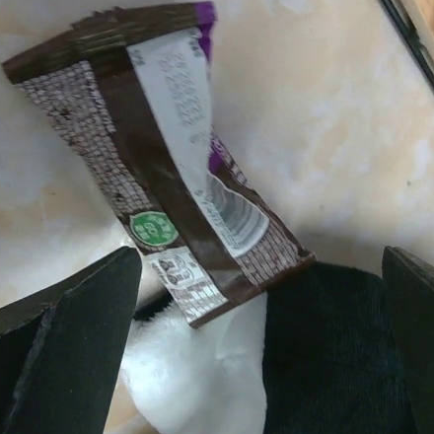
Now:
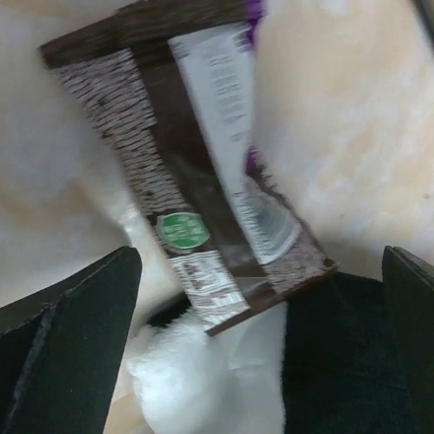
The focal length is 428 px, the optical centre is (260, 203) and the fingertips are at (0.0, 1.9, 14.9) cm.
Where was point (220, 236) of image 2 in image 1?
[189, 232]
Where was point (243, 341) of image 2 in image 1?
[228, 332]
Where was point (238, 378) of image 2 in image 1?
[225, 367]
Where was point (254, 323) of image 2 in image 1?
[237, 314]
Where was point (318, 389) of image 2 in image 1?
[298, 375]
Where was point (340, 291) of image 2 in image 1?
[319, 280]
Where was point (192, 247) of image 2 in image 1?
[164, 243]
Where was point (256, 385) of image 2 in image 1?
[241, 373]
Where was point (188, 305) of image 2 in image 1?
[170, 299]
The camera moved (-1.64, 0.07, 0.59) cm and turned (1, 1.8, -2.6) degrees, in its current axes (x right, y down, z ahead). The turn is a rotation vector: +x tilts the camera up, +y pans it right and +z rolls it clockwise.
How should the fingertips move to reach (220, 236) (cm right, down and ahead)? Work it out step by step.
In image 1: (189, 232)
Lens distortion: small
Corrected for the turn = (189, 232) rotated by (-1, -1.8, 2.6) degrees = (174, 236)
Parallax in x = 174 − 220 = -46 px
Pixels from centre = 174 − 260 = -86 px
Depth = (focal length × move right − pixels from centre × move ahead) / parallax = (428 × (-1.64) − (-86) × 0.59) / (-46) = (-701.92 − (-50.74)) / (-46) = -651.18 / (-46) = 14.2 cm
Right of the camera = (x − centre x) × depth / focal length = (220 − 260) × 14.2 / 428 = -1.3 cm
Down from the camera = (y − centre y) × depth / focal length = (236 − 203) × 14.2 / 428 = 1.1 cm
Offset = (right, down, depth) − fingertips = (-1.3, 1.1, 14.2) − (0.0, 1.9, 14.9) = (-1.3, -0.8, -0.7) cm
Between the fingers? maybe
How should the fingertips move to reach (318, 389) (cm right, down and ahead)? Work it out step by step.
In image 1: (298, 375)
Lens distortion: small
Corrected for the turn = (298, 375) rotated by (-1, -1.8, 2.6) degrees = (277, 385)
Parallax in x = 277 − 318 = -41 px
Pixels from centre = 277 − 260 = 17 px
Depth = (focal length × move right − pixels from centre × move ahead) / parallax = (428 × (-1.64) − 17 × 0.59) / (-41) = (-701.92 − 10.03) / (-41) = -711.95 / (-41) = 17.4 cm
Right of the camera = (x − centre x) × depth / focal length = (318 − 260) × 17.4 / 428 = 2.4 cm
Down from the camera = (y − centre y) × depth / focal length = (389 − 203) × 17.4 / 428 = 7.6 cm
Offset = (right, down, depth) − fingertips = (2.4, 7.6, 17.4) − (0.0, 1.9, 14.9) = (2.4, 5.7, 2.5) cm
Between the fingers? no
